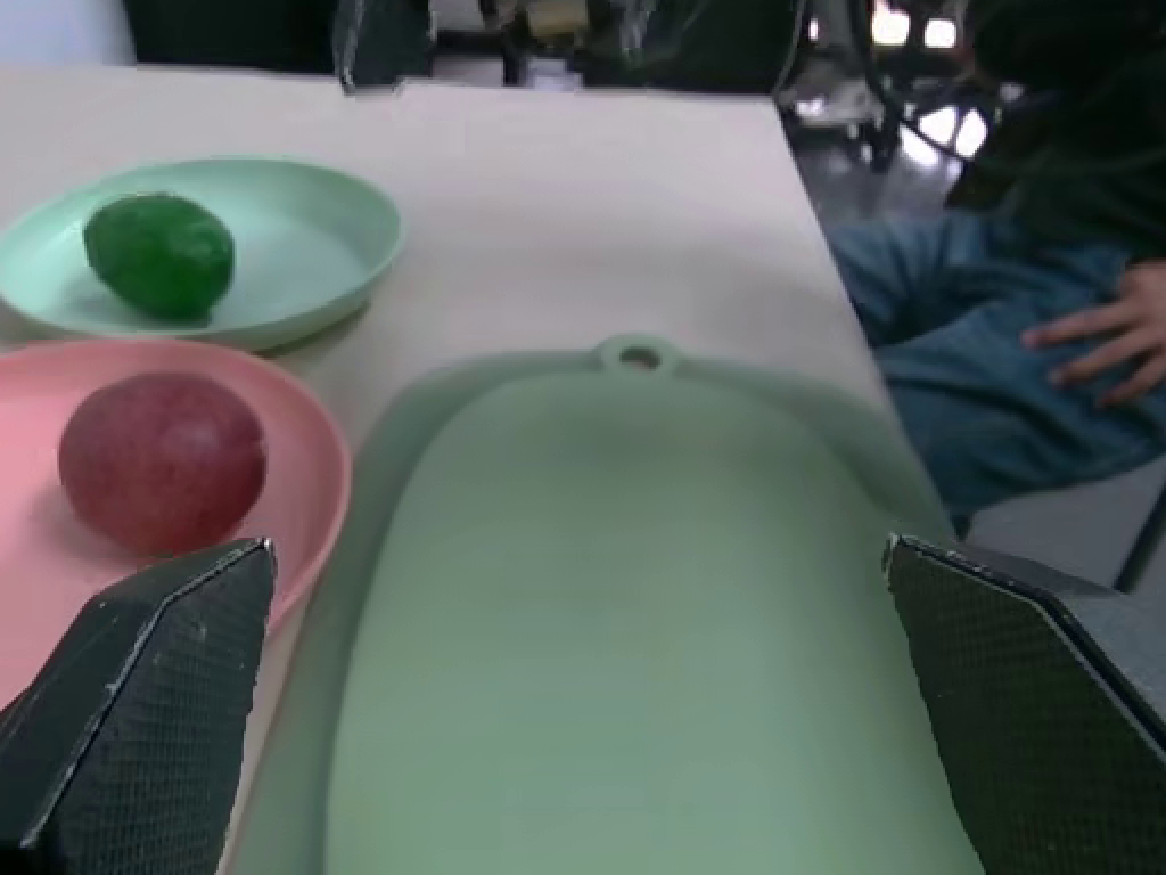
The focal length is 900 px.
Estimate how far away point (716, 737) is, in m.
0.245
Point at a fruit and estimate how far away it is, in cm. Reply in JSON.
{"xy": [165, 461], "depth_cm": 26.4}
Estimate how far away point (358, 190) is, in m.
0.474
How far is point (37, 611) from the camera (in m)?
0.270
